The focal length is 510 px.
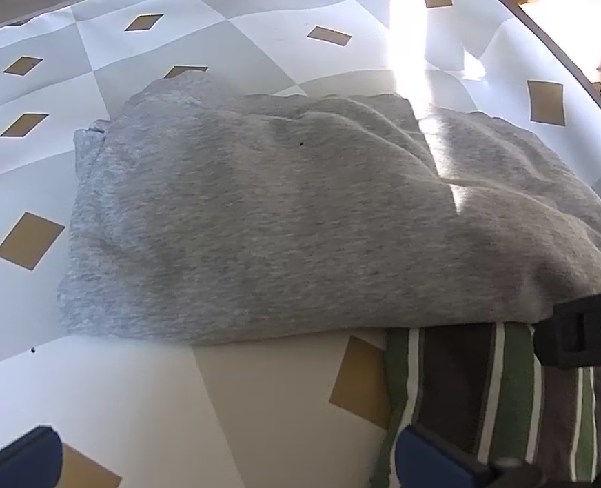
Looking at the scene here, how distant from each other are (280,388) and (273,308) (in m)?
0.043

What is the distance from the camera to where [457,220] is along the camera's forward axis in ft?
0.859

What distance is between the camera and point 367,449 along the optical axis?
24.5 centimetres

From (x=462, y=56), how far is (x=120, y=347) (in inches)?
18.98

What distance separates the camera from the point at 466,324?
10.58 inches

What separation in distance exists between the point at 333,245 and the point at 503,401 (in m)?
0.123

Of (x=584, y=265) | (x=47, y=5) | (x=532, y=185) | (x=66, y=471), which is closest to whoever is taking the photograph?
(x=66, y=471)

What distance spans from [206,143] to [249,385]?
0.154 meters

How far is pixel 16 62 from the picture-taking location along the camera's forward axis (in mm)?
587

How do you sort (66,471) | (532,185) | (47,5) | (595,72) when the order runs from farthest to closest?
(47,5)
(595,72)
(532,185)
(66,471)

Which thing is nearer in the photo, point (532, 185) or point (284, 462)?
point (284, 462)

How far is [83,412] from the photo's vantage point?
24.8 cm

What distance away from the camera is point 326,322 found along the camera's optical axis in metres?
0.263

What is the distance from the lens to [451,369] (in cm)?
25.7

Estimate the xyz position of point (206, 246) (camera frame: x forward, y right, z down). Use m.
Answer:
(0.271, -0.050, 0.001)

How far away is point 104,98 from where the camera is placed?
0.487 m

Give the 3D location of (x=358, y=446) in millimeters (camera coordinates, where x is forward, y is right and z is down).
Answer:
(245, 32, 101)

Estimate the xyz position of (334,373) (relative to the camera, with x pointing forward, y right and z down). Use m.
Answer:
(0.271, 0.019, 0.069)

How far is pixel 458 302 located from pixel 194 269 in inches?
5.57

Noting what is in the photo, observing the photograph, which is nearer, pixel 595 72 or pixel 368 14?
pixel 368 14

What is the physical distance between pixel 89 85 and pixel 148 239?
330mm

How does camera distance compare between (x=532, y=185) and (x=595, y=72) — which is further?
(x=595, y=72)

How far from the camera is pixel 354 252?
262mm
